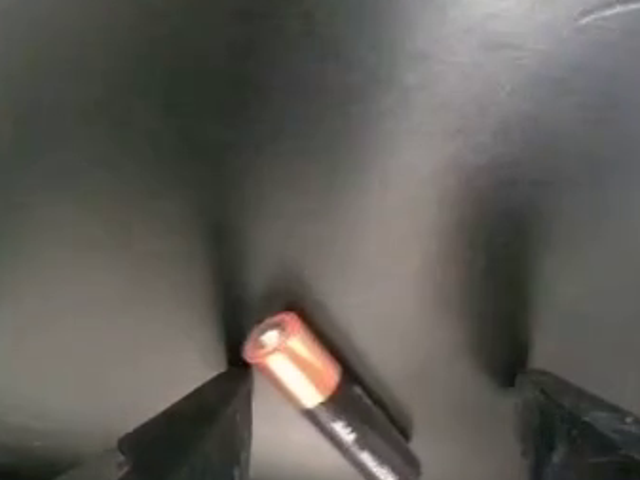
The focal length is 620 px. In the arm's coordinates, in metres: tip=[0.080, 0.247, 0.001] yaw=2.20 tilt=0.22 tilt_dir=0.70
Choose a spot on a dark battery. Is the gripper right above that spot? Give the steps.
Dark battery: at (335, 412)
Spot straight below the gripper: (377, 395)
Gap right in the picture ≈ -0.008 m
Gap up in the picture ≈ 0.001 m
Picture right, in the arm's axes = (cos(yaw), sin(yaw)) = (cos(2.20), sin(2.20)) = (-0.589, 0.808)
Picture up, in the arm's axes = (-sin(yaw), cos(yaw)) = (-0.808, -0.589)
Move = gap right × picture right + gap up × picture up = -0.008 × (-0.589, 0.808) + 0.001 × (-0.808, -0.589) = (0.004, -0.007) m
Goal = tip + move = (0.080, 0.247) + (0.004, -0.007) = (0.084, 0.240) m
Length of the move = √(0.004² + (-0.007)²) = 0.008 m
Lined up (within 0.02 m)? 0.008 < 0.02, so yes
